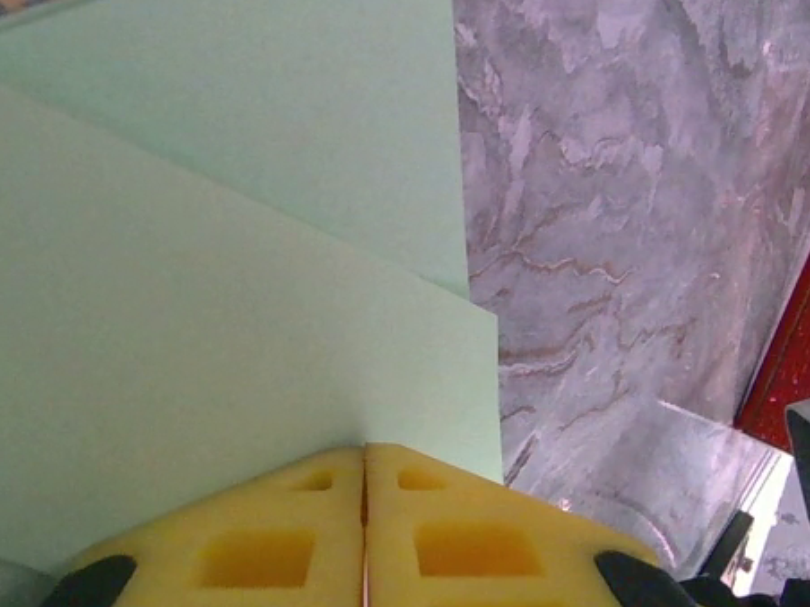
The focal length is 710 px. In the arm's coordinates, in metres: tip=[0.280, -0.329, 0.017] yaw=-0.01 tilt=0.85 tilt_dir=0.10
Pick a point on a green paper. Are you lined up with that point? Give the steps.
Green paper: pixel (43, 335)
Where the gripper would land if it went straight down: (342, 473)
Offset right in the image ~ -0.035 m
Offset up in the image ~ 0.037 m
Image right, in the arm's axes = (cos(yaw), sin(yaw)) = (cos(-0.01), sin(-0.01)) = (1.000, -0.010)
Image up, in the arm's axes = (-sin(yaw), cos(yaw)) = (0.010, 1.000)
Move = offset right * image right + offset up * image up = -0.035 * (1.000, -0.010) + 0.037 * (0.010, 1.000) = (-0.035, 0.037) m
Goal = tip + move = (0.280, -0.329) + (-0.035, 0.037) = (0.245, -0.292) m
Length of the move = sqrt((-0.035)**2 + 0.037**2) = 0.051 m
Lined up (within 0.02 m)? 0.051 >= 0.02, so no
